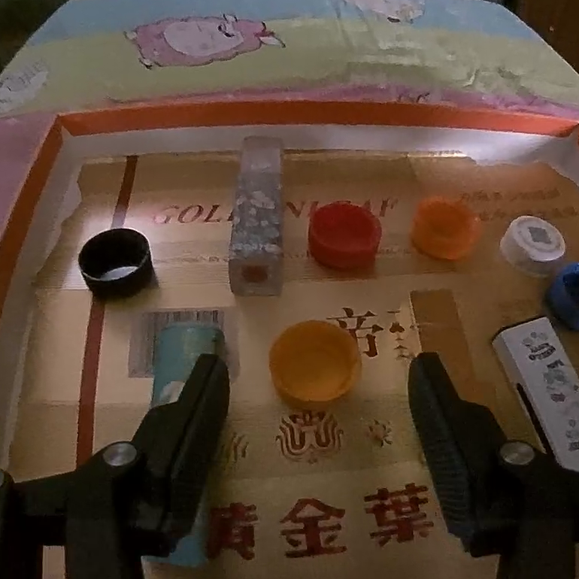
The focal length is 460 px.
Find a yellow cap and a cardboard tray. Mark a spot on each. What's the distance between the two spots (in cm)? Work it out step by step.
Yellow cap: pixel (315, 360), depth ≈ 15.3 cm
Cardboard tray: pixel (64, 184), depth ≈ 20.2 cm
Difference across the image ≈ 14.3 cm
Depth difference = 20.2 − 15.3 = 4.9 cm
Distance = √(difference across the image² + depth difference²) = √(14.3² + 4.9²) = 15.1 cm
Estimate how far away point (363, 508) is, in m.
0.129
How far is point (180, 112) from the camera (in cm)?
21.1
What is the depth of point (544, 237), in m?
0.194
